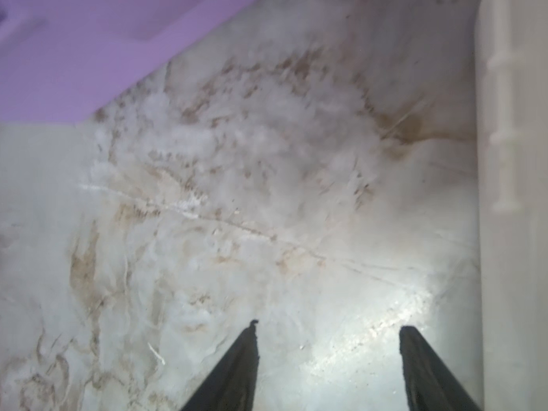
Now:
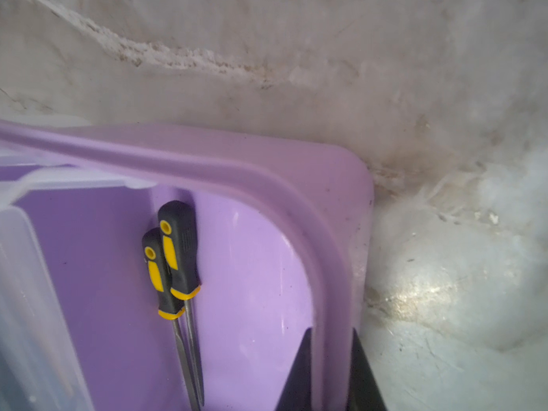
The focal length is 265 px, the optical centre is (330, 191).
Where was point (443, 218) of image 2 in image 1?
[440, 0]
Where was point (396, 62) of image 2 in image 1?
out of view
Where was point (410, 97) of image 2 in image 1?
out of view
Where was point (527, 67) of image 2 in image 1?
out of view
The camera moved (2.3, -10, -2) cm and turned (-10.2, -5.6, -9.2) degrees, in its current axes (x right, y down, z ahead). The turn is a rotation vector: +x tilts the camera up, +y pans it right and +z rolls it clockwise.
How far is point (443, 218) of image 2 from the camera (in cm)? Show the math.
In image 1: (440, 0)
Lens distortion: small, but non-square pixels can throw off triangulation
Depth ≈ 11.7 cm
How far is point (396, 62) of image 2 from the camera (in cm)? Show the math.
In image 1: out of view, so can't triangulate
Depth ≈ 10.6 cm
